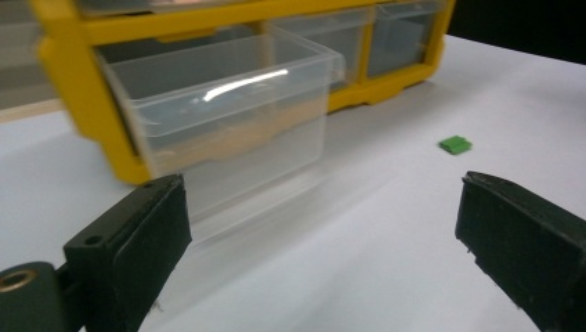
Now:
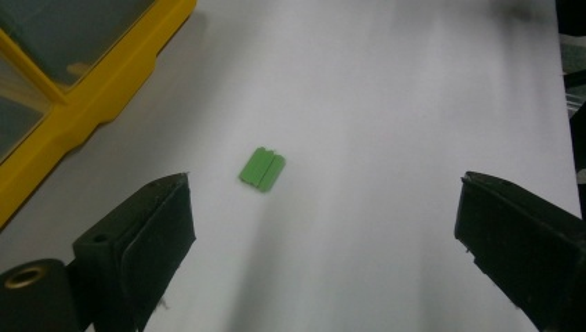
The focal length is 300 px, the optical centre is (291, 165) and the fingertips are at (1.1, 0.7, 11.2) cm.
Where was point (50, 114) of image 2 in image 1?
[352, 86]
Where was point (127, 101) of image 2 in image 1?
[381, 101]
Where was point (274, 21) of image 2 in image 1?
[481, 96]
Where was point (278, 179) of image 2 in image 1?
[465, 151]
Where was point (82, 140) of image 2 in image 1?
[356, 103]
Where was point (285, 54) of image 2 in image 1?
[485, 109]
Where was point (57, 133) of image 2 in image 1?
[353, 92]
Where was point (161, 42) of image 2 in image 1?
[405, 83]
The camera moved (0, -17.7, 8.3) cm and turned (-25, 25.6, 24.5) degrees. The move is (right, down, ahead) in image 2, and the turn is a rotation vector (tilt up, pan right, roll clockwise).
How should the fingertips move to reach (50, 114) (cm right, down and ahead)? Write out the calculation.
Match in image 1: (352, 86)
Lens distortion: small
Corrected for the turn = (352, 86) rotated by (25, -25.6, -24.5) degrees = (129, -83)
Disparity in y = -83 − 114 = -197 px
Pixels from centre = -83 − 165 = -248 px
Depth = (focal length × move down − pixels from centre × move ahead) / disparity = (300 × (-17.7) − (-248) × 8.3) / (-197) = (-5310 − (-2058.4)) / (-197) = -3251.6 / (-197) = 16.5 cm
Right of the camera = (x − centre x) × depth / focal length = (50 − 291) × 16.5 / 300 = -13.3 cm
Down from the camera = (y − centre y) × depth / focal length = (114 − 165) × 16.5 / 300 = -2.8 cm
From the fingertips = (right, down, depth) − fingertips = (-13.3, -2.8, 16.5) − (1.1, 0.7, 11.2) = (-14.4, -3.5, 5.3) cm
Between the fingers? no
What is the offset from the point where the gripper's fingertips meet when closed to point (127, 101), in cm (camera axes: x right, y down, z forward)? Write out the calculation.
Match in image 1: (381, 101)
Lens distortion: small
Corrected for the turn = (381, 101) rotated by (25, -25.6, -24.5) degrees = (175, -68)
Disparity in y = -68 − 101 = -169 px
Pixels from centre = -68 − 165 = -233 px
Depth = (focal length × move down − pixels from centre × move ahead) / disparity = (300 × (-17.7) − (-233) × 8.3) / (-169) = (-5310 − (-1933.9)) / (-169) = -3376.1 / (-169) = 20.0 cm
Right of the camera = (x − centre x) × depth / focal length = (127 − 291) × 20.0 / 300 = -10.9 cm
Down from the camera = (y − centre y) × depth / focal length = (101 − 165) × 20.0 / 300 = -4.3 cm
From the fingertips = (right, down, depth) − fingertips = (-10.9, -4.3, 20.0) − (1.1, 0.7, 11.2) = (-12.0, -5.0, 8.8) cm
Between the fingers? no
